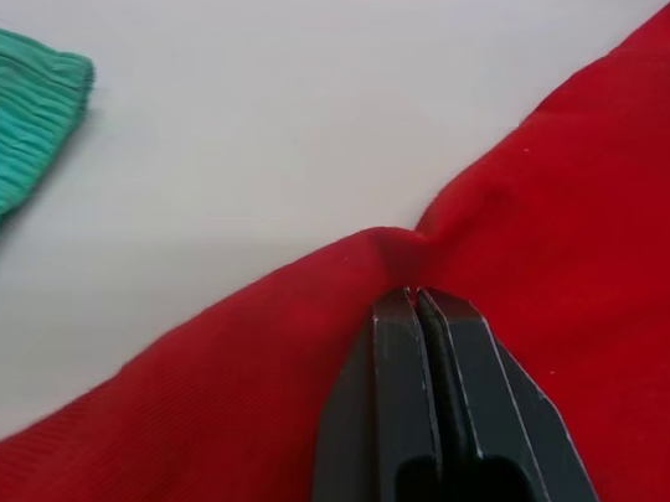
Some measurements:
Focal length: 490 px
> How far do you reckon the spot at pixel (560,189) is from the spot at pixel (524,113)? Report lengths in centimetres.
3.4 cm.
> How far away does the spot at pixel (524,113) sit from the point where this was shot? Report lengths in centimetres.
13.9 cm.
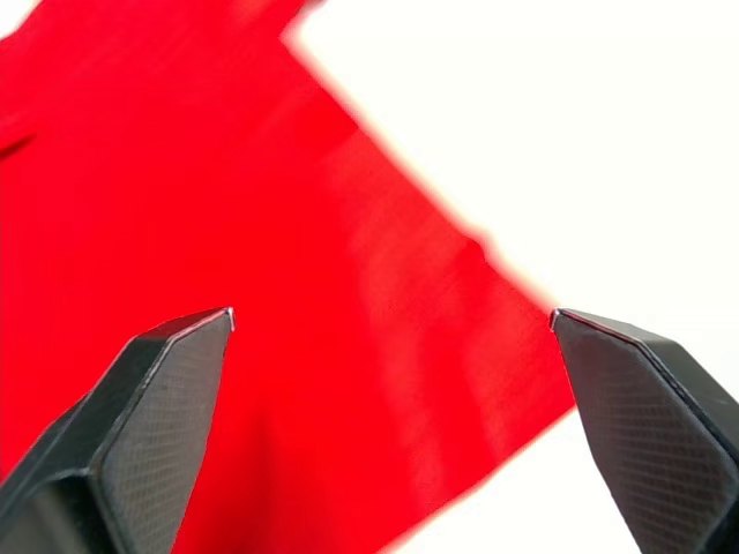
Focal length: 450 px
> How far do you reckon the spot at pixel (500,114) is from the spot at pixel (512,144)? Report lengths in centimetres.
2.2 cm.
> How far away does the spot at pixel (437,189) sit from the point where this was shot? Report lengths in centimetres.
21.5 cm.
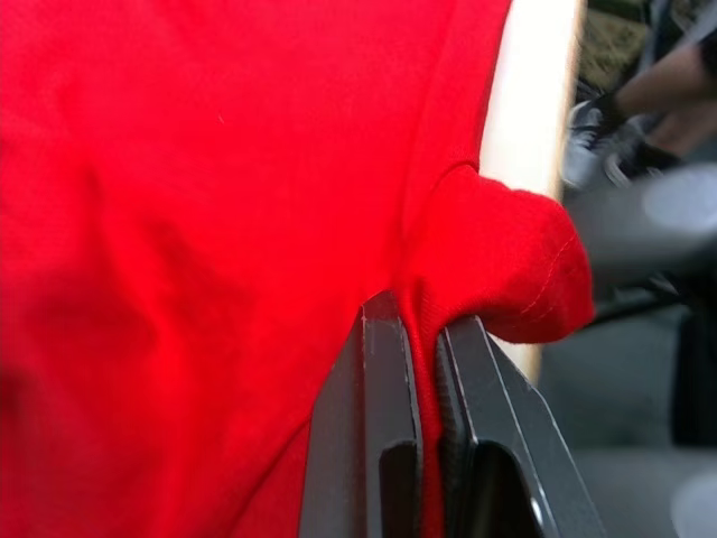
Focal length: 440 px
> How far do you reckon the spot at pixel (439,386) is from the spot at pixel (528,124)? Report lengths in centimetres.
14.8 cm.
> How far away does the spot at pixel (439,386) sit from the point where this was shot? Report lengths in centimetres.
6.7 cm.
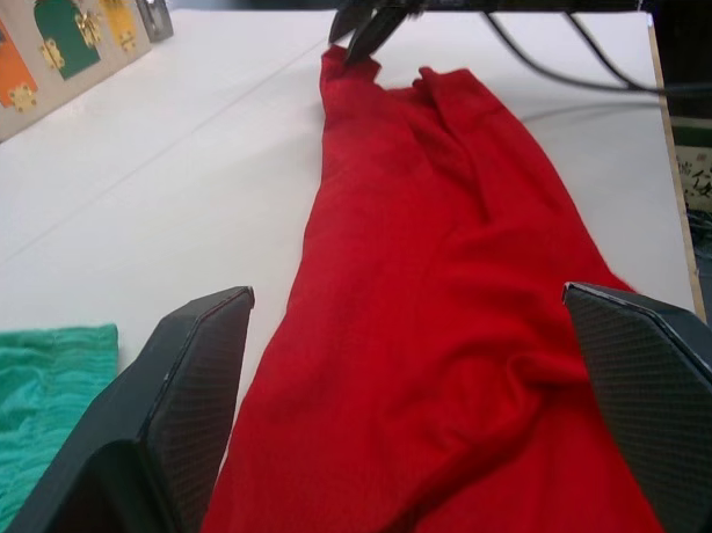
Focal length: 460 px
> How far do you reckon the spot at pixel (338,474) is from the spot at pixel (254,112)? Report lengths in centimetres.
39.3 cm.
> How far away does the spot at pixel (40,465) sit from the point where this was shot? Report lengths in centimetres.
17.8 cm.
